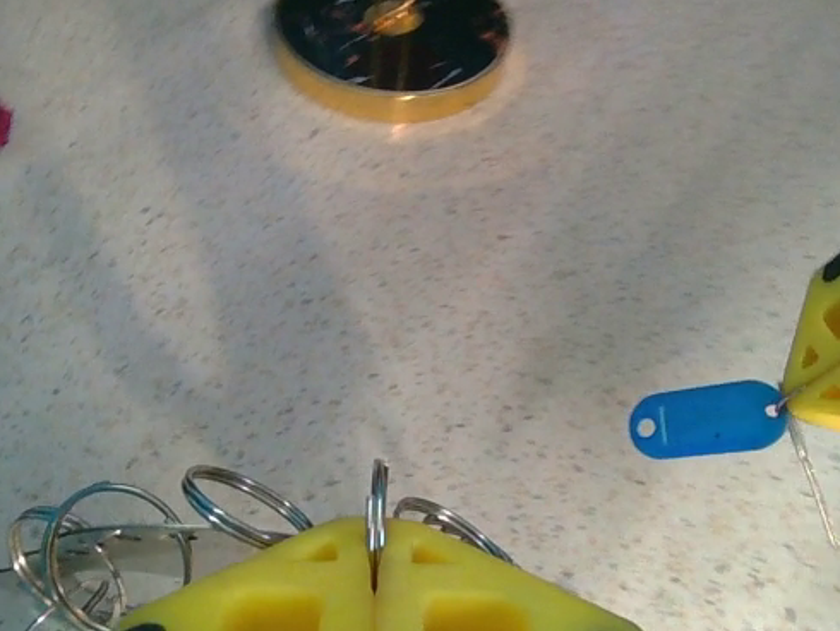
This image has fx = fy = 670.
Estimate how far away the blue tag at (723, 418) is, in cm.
20.3
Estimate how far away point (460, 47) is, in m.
0.41
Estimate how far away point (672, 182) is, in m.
0.39
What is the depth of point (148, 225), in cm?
35.2
